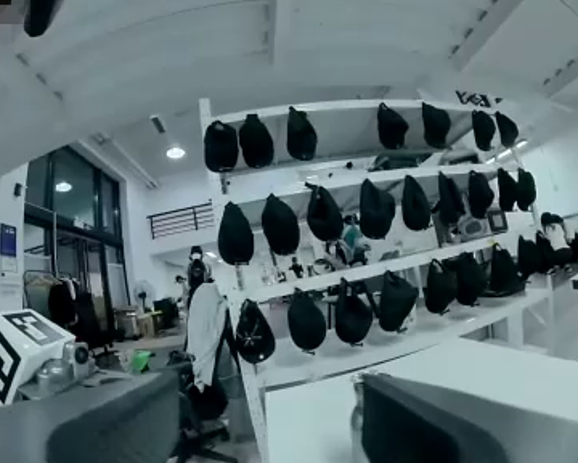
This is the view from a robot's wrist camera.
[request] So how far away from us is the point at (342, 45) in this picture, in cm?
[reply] around 186 centimeters
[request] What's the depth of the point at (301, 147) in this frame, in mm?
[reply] around 1041 millimeters
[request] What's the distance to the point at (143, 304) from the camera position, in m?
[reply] around 4.85 meters
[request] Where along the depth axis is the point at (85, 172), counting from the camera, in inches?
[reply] around 164 inches
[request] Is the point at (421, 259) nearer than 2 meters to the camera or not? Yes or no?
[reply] yes
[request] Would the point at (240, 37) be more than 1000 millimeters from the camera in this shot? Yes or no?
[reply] yes
